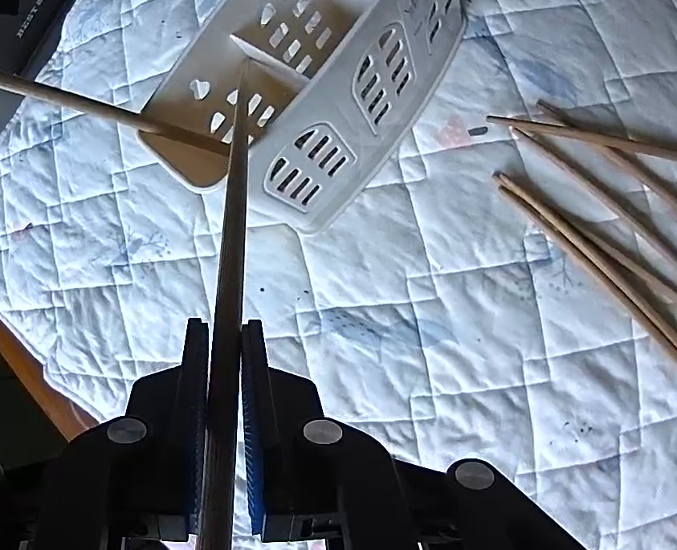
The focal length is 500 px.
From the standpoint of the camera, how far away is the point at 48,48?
0.423m

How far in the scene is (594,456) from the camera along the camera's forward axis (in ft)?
0.948

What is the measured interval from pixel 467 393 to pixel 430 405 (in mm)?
25

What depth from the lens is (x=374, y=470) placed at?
80 mm

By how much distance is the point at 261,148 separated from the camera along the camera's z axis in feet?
0.628

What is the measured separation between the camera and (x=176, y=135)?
216mm

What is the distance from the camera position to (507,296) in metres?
0.307

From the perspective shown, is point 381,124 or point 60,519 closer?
point 60,519

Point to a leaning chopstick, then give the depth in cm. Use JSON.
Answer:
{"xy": [60, 96], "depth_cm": 16.7}

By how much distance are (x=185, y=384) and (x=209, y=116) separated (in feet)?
0.562

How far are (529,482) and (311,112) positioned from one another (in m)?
0.273

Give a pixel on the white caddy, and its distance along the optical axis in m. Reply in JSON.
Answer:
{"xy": [349, 92], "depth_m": 0.214}

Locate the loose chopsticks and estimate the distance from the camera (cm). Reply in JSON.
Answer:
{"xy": [633, 259], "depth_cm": 28.7}

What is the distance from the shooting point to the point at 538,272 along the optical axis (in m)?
0.303

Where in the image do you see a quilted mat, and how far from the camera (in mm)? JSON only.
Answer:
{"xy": [502, 333], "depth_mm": 306}

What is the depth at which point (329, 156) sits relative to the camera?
0.251 m

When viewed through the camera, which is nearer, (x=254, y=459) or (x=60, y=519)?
(x=60, y=519)

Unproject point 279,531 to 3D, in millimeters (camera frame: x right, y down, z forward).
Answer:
(-8, 44, 76)

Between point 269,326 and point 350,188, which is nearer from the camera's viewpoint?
point 350,188

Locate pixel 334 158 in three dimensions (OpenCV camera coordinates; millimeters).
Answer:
(-1, -61, 259)

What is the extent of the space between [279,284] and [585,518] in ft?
0.925

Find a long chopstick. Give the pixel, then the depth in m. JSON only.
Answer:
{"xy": [233, 237], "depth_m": 0.142}
